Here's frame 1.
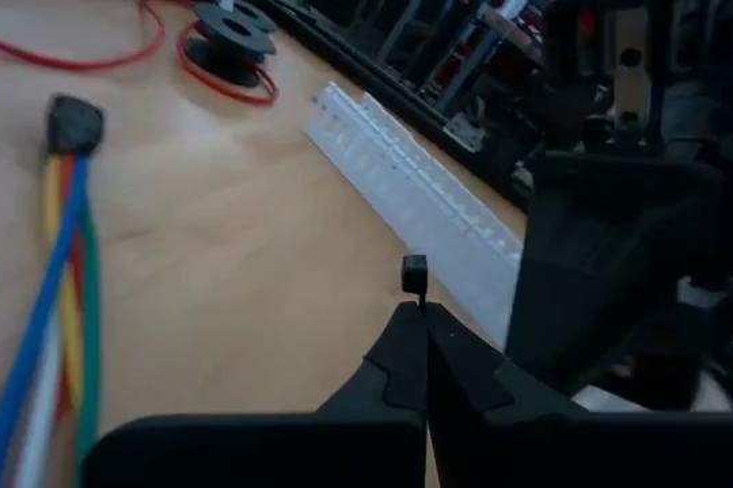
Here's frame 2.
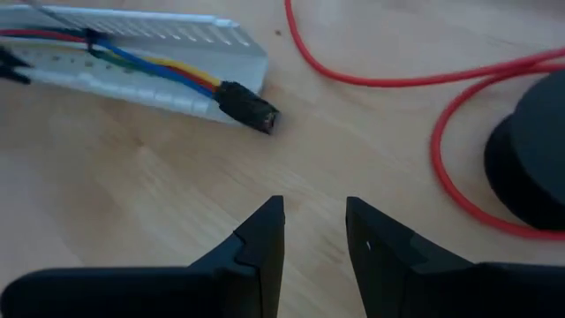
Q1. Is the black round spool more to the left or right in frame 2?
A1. right

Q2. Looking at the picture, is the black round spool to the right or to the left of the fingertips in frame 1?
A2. left

